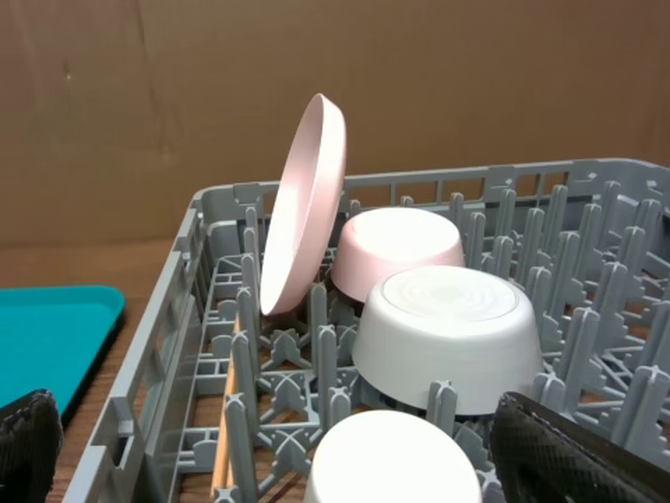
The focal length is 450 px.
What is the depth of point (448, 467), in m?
0.154
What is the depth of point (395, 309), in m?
0.268
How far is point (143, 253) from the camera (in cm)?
60.6
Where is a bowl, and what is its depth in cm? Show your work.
Position in the image: (447, 327)
Edge pixels: (360, 325), (538, 353)
Size in the image = √((538 − 360)² + (353 − 325)²) = 180 px
Physical size ≈ 10.2 cm
Distance from the camera = focal length × physical size ÷ size in the image = 450 × 10.2 ÷ 180 = 25.5 cm
